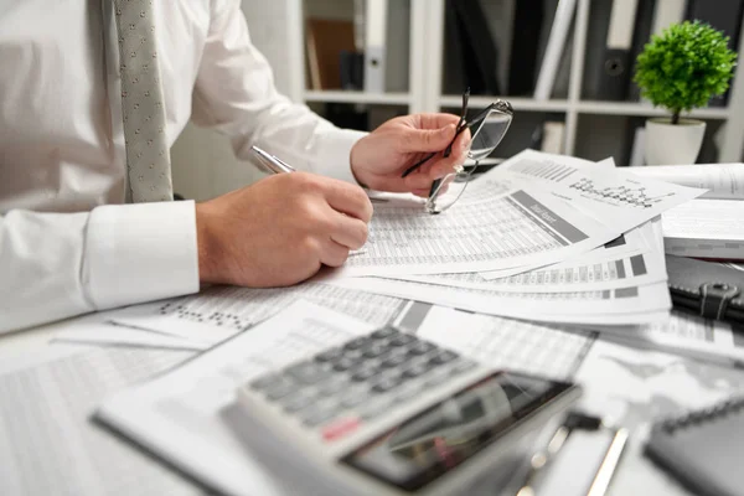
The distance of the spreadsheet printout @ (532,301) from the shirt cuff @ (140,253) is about 28.9 cm.
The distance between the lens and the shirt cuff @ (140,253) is 55.9 cm.
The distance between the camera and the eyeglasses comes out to 77.1 cm.
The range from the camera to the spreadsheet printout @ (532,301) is 55.2 cm.
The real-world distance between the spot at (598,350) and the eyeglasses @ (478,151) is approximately 32.4 cm.
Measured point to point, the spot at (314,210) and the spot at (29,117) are 26.8 cm apart.
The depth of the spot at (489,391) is 42.5 cm.
